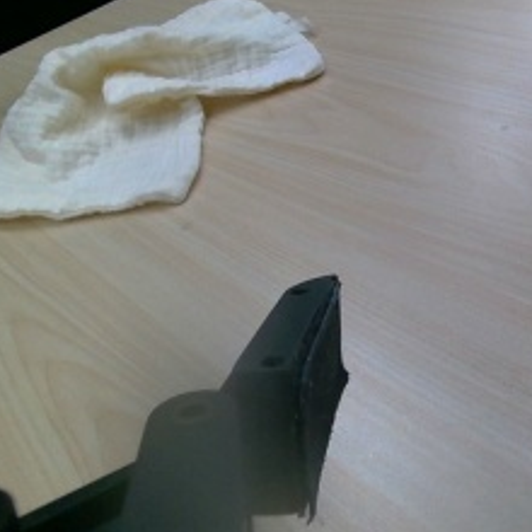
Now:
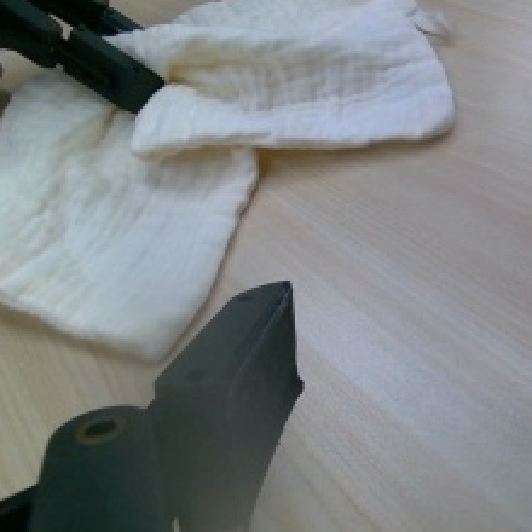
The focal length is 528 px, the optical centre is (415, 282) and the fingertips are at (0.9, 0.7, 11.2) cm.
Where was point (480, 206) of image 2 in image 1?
[410, 265]
